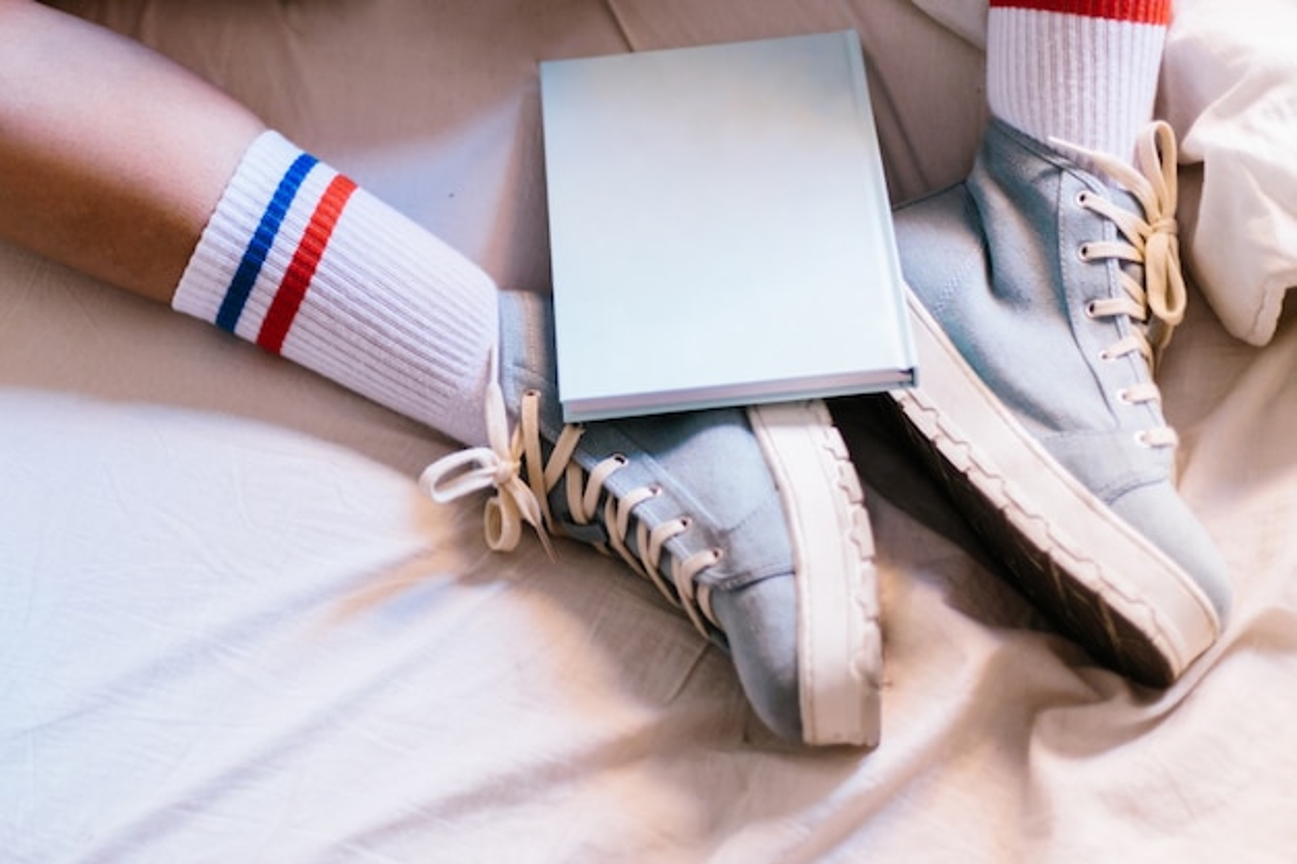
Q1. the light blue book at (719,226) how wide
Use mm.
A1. 181

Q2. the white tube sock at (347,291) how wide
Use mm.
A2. 89

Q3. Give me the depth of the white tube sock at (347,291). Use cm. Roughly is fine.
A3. 94

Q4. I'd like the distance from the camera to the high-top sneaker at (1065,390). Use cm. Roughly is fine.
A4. 91

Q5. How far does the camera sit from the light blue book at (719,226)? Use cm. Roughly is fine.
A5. 95

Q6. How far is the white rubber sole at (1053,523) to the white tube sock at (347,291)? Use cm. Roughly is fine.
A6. 36

